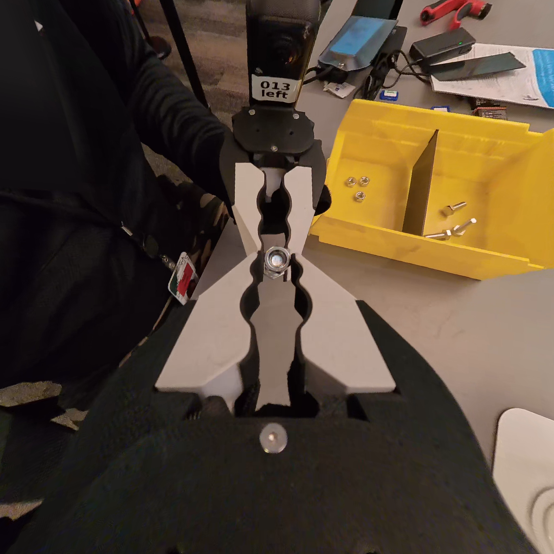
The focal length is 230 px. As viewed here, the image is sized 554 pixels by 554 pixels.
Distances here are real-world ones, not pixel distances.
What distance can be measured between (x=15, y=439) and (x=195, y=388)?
0.39 metres

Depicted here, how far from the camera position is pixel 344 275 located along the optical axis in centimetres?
38.3

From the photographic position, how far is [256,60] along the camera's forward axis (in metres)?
0.16

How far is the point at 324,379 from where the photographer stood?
2.66 inches

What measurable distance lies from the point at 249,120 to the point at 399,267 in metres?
0.31

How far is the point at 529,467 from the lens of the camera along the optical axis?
291mm

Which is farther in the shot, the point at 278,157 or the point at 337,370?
the point at 278,157

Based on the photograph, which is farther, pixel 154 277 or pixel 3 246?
pixel 154 277

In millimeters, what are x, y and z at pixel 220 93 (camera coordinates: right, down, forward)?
(-361, -1175, 1489)

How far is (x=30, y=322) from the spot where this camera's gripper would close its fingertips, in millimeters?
246

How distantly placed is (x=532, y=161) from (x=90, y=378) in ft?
2.38

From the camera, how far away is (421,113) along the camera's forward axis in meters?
0.34

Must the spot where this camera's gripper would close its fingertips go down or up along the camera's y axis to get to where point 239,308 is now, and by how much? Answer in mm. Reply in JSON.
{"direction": "down", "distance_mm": 27}

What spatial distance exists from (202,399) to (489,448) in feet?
1.40

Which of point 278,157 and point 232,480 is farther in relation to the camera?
point 278,157

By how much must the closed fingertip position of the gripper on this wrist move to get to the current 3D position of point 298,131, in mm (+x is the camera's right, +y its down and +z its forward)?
(19, -117, 58)

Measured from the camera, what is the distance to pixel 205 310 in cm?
8.9

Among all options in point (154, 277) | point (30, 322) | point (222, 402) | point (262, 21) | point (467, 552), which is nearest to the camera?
point (467, 552)

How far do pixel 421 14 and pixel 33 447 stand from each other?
1.09 metres

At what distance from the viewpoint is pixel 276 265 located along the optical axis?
5.96 inches

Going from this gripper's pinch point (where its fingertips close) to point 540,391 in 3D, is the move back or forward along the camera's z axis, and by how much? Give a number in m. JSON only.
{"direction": "forward", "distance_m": 0.165}

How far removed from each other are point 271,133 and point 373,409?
220mm

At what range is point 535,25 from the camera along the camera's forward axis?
550 millimetres

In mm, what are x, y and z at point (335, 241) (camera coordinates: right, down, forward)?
(94, -58, 377)

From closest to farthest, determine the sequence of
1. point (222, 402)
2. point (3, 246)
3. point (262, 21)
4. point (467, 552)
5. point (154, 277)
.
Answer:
point (467, 552)
point (222, 402)
point (262, 21)
point (3, 246)
point (154, 277)

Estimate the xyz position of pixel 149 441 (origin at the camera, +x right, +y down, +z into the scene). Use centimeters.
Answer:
(-2.7, 3.4, 4.9)

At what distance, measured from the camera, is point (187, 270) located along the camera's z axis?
384mm
